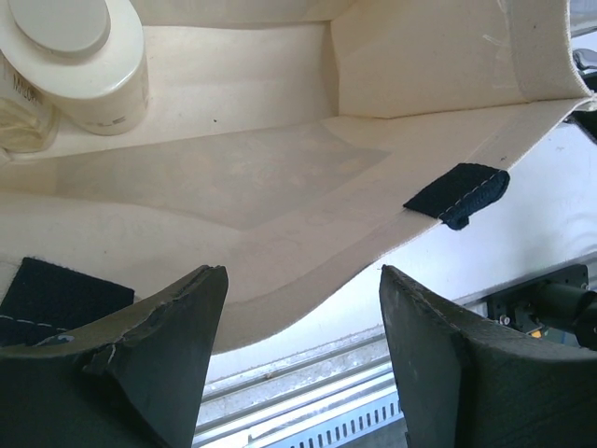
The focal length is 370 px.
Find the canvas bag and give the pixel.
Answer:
(280, 177)

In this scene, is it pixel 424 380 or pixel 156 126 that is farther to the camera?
pixel 156 126

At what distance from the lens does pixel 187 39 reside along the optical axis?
325mm

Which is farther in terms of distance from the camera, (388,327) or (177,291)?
(388,327)

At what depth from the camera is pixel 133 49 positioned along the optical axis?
196 millimetres

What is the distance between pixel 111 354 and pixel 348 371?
0.39 metres

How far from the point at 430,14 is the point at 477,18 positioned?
3.9cm

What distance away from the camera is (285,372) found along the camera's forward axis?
38.8 cm

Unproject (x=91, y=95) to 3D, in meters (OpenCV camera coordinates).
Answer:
(-0.110, -0.070, 0.193)

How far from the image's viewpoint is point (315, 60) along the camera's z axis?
371 mm

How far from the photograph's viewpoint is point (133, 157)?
299 millimetres

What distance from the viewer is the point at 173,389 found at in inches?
3.80

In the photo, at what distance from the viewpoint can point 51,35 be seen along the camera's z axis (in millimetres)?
165

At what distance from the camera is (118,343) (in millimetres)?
71

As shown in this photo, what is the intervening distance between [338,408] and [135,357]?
15.43 inches

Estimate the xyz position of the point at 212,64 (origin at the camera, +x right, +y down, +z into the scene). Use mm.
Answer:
(-80, -150, 335)

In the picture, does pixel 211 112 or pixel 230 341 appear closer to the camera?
pixel 230 341

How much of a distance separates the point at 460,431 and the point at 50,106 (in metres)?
0.31
